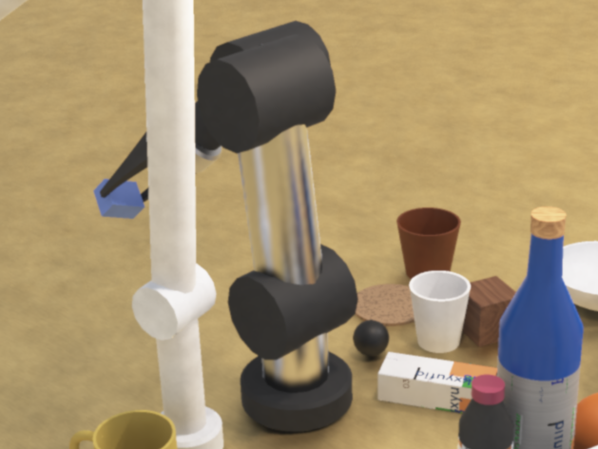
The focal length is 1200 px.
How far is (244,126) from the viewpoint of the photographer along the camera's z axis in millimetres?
1157

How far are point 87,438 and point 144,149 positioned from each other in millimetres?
375

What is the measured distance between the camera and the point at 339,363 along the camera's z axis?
134.2cm

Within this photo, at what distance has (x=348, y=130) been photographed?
2039 mm

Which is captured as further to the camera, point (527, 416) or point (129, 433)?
point (129, 433)

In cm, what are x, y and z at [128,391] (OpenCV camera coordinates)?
(-19.5, 19.1, 136.8)

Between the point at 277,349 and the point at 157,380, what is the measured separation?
0.207 m

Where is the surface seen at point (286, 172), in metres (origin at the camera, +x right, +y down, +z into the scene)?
(-0.012, -0.052, 1.193)

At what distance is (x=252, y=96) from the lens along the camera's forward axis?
113.2 centimetres

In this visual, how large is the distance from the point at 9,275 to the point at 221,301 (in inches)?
12.02

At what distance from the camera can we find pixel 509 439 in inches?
43.60

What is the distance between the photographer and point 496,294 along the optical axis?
142.5cm

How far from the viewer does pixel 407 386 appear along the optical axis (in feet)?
4.318

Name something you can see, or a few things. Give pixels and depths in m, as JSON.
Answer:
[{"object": "cube", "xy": [486, 309], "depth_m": 1.406}, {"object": "bottle", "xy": [486, 419], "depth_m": 1.097}, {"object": "block", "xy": [120, 201], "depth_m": 1.466}]

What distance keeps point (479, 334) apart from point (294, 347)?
0.276 meters

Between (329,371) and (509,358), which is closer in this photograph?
(509,358)

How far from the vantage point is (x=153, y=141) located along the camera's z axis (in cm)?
108.2

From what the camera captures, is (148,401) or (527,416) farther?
(148,401)
